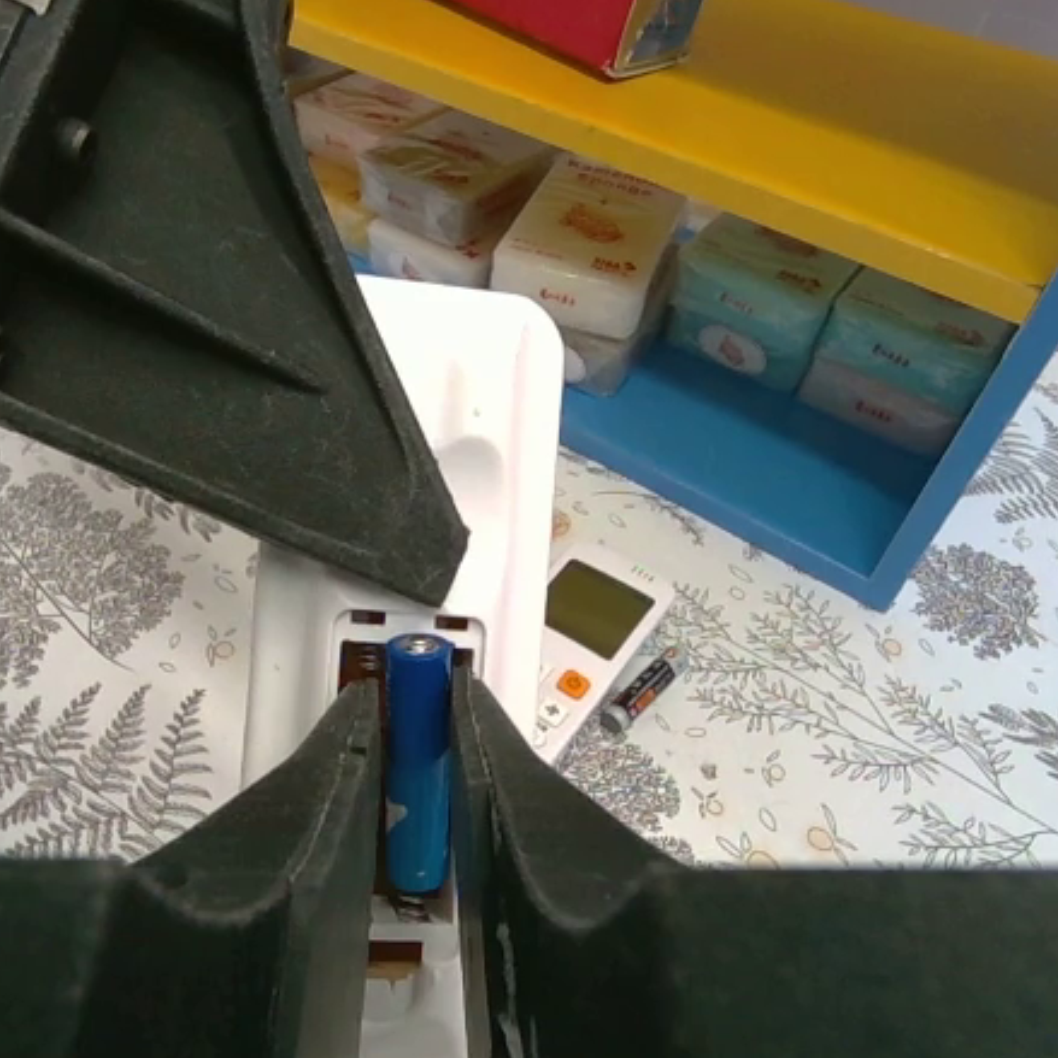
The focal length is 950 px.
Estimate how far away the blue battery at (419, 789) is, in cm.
14.8
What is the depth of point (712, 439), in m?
0.427
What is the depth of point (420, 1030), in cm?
15.1
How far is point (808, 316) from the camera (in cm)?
41.4
